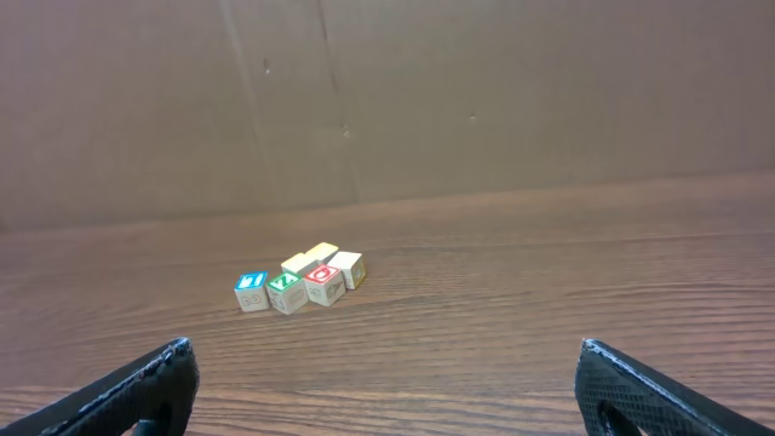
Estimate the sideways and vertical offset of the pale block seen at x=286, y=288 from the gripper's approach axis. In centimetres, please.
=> left by 10.3 and down by 16.5
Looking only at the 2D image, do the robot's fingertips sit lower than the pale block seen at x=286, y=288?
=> yes
